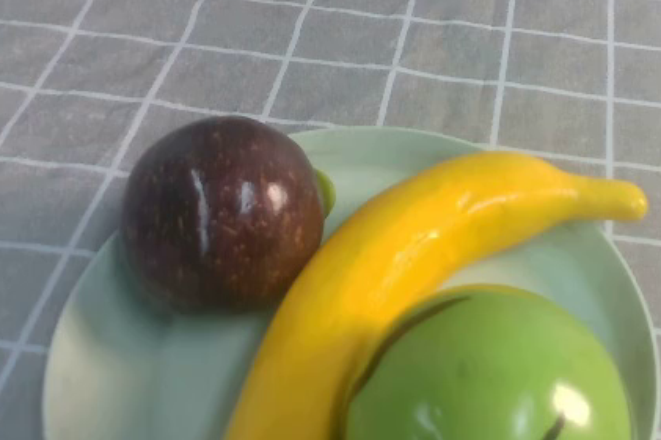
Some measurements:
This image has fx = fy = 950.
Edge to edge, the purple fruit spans 6.6 centimeters.
